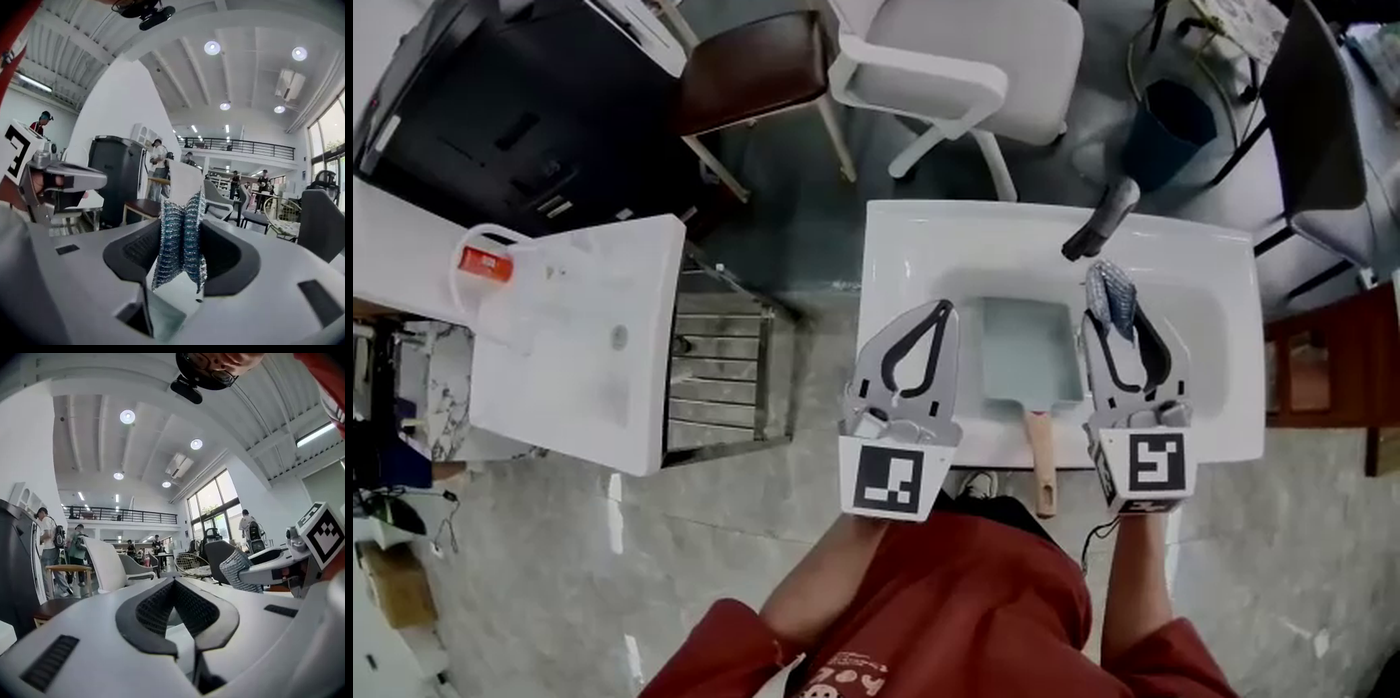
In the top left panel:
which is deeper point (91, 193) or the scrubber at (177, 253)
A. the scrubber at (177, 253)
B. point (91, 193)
B
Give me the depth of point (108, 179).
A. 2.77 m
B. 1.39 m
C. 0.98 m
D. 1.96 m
C
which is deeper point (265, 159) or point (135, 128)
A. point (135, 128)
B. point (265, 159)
B
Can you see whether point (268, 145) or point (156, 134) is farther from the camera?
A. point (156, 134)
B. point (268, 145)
B
